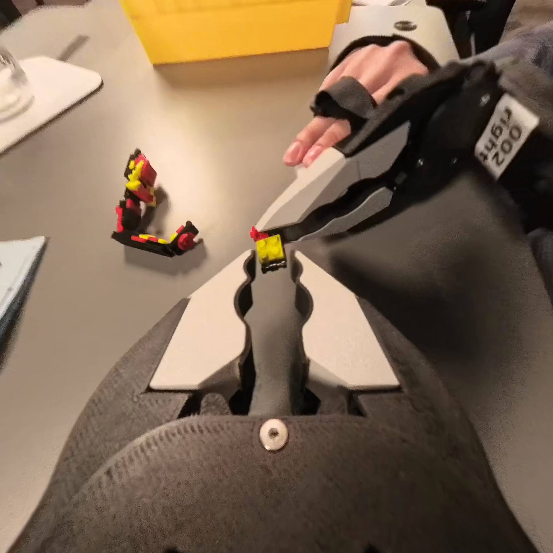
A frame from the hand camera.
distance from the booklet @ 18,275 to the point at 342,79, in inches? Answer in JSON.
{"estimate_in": 11.2}
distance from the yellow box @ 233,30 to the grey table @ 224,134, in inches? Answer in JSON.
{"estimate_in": 6.9}
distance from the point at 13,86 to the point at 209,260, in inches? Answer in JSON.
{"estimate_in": 16.0}
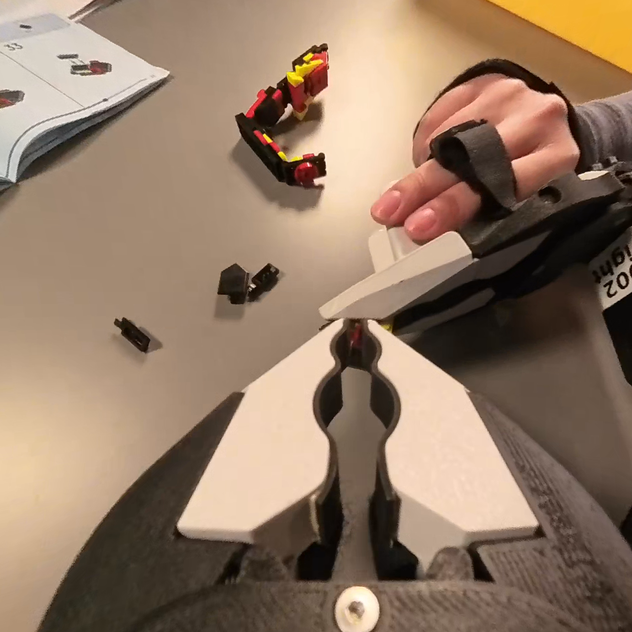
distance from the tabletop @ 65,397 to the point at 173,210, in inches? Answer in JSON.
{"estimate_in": 4.9}
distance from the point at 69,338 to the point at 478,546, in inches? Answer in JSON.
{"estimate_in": 8.7}
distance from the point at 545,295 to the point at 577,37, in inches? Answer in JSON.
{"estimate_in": 12.4}
